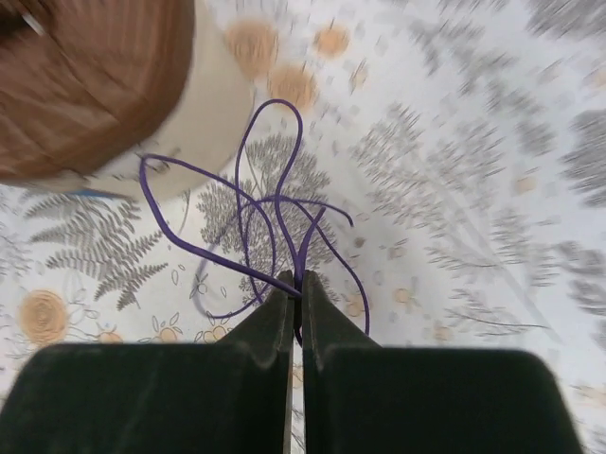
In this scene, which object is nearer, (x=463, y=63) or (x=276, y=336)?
(x=276, y=336)

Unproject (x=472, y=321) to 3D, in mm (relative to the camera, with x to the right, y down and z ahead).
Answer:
(101, 54, 221)

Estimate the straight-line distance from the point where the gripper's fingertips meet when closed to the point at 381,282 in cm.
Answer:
9.5

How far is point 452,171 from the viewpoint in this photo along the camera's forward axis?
0.222 meters

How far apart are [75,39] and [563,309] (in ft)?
0.880

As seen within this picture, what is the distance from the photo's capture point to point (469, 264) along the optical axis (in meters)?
0.221

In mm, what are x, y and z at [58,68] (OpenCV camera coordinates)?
(-82, -54, 123)

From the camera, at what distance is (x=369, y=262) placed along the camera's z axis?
0.230 meters

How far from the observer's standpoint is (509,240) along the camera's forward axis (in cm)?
21.7

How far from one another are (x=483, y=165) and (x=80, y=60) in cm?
20.6

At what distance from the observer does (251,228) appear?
0.794 feet

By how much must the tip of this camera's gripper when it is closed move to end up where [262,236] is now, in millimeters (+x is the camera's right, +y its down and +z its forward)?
(-25, -15, 92)

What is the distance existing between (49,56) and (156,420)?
14.0 centimetres

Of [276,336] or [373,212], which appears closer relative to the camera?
[276,336]

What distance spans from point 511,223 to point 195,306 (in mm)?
205

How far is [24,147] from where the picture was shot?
0.420 ft

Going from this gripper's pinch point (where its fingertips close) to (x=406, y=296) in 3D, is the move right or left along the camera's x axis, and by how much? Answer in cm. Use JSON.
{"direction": "right", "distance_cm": 6.4}

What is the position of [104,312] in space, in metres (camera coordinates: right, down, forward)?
(-0.139, 0.057, 0.259)

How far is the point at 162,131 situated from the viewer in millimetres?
150

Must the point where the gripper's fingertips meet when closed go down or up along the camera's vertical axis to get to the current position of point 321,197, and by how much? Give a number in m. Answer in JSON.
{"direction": "up", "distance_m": 0.041}

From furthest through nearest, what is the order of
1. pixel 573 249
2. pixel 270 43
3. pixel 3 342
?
pixel 3 342
pixel 270 43
pixel 573 249

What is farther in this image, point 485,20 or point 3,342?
point 3,342

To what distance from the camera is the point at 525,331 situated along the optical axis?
216 mm

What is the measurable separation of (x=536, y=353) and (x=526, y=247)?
0.062 meters

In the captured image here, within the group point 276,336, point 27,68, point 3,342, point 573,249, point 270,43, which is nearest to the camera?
point 276,336

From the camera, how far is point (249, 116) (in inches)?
9.30

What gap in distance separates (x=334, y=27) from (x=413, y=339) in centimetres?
20.0
